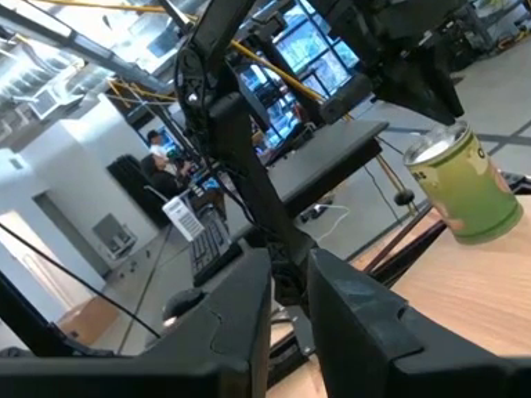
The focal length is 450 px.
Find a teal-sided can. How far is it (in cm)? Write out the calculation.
Location: (450, 163)
Endpoints: (429, 133), (497, 235)
Apparent size = √((497 − 429)² + (235 − 133)²) = 123 px
Real size ≈ 11.5 cm
Depth = focal length × real size / apparent size = 450 × 11.5 / 123 = 42.1 cm
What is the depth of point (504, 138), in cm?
284.9
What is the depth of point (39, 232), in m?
4.953
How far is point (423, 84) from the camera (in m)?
0.418
